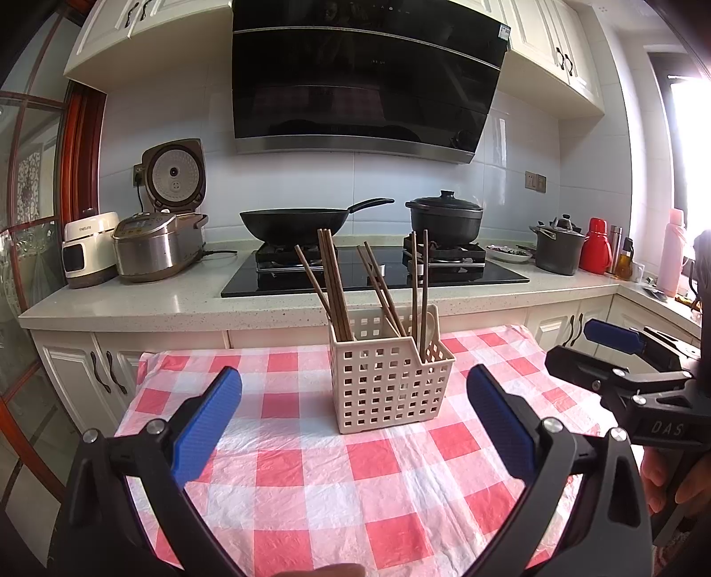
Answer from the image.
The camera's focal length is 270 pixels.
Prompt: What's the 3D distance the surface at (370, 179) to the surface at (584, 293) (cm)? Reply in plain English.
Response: I get 89.2 cm.

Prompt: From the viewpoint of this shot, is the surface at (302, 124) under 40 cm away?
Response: No.

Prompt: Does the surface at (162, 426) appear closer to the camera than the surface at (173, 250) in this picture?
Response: Yes.

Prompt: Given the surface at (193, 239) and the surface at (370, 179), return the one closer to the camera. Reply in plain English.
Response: The closer one is the surface at (193, 239).

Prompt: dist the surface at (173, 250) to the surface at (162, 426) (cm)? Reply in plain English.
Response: 74.9 cm

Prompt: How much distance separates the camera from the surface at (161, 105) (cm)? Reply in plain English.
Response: The depth is 71.1 cm.

